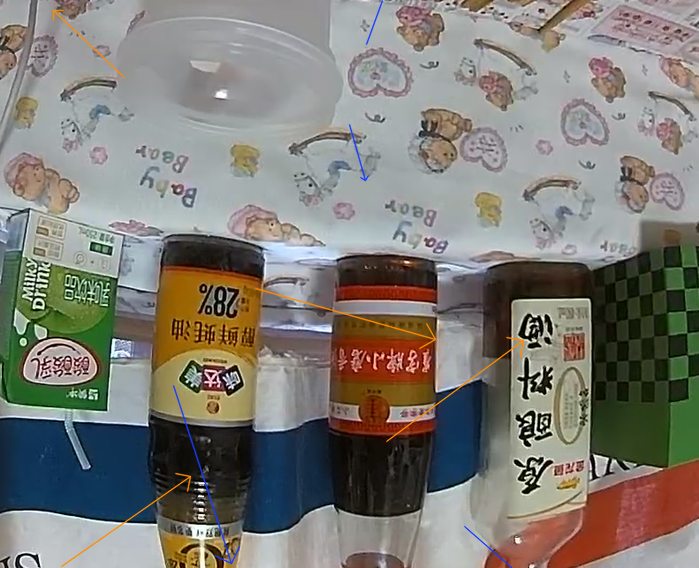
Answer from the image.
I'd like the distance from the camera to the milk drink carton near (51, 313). 10.4 in.
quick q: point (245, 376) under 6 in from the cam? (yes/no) No.
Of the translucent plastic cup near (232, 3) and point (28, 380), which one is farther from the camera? Point (28, 380).
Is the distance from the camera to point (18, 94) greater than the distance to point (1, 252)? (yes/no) No.
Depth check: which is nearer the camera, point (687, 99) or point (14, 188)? Point (14, 188).
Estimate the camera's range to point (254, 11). 6.7 in.
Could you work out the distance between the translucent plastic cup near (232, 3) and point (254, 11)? 0.3 in.
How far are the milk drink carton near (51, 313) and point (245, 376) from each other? 4.4 in.
